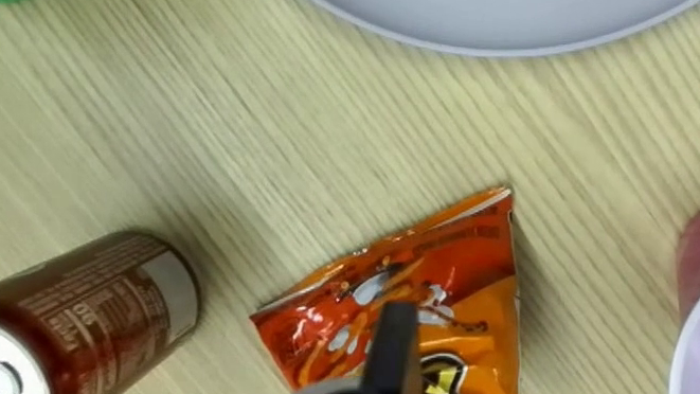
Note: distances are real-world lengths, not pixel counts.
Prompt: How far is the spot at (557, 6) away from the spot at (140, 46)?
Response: 168 millimeters

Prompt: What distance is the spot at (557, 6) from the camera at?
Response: 279 millimeters

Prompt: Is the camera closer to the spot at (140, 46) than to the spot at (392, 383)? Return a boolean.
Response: false

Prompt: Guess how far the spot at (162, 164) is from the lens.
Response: 342 millimeters

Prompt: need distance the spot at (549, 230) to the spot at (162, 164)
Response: 163 millimeters

